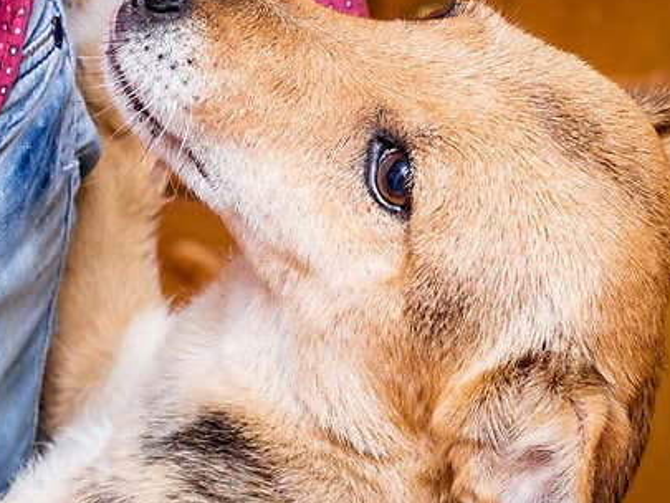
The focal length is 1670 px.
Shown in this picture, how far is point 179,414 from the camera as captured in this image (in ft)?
6.05

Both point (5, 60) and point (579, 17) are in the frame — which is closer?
point (5, 60)

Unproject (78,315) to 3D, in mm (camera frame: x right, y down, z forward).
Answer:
(-308, 76, 1994)

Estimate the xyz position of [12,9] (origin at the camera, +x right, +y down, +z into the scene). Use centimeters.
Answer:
(-28, -21, 145)

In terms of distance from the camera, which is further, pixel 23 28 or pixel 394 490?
pixel 394 490

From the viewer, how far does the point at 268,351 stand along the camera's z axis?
1820 millimetres

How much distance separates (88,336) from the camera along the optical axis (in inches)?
78.8

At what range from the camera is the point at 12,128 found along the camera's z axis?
4.84 feet

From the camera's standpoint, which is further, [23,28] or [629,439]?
[629,439]

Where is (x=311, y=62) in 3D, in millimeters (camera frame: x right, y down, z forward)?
(-24, -193, 1722)

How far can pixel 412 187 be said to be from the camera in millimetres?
1716

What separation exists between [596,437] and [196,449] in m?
0.44

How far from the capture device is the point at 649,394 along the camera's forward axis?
1822mm

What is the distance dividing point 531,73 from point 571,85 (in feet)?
0.15

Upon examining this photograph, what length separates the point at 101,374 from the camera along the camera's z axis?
1992 mm

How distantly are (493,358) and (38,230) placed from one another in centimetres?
48

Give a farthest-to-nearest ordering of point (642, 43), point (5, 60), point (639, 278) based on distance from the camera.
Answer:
point (642, 43), point (639, 278), point (5, 60)

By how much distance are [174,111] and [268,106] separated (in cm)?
10

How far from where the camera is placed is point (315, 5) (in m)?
1.74

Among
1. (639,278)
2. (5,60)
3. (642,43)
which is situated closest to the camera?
(5,60)

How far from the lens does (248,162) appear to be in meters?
1.72

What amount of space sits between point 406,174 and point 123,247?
44 centimetres

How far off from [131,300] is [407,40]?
48cm
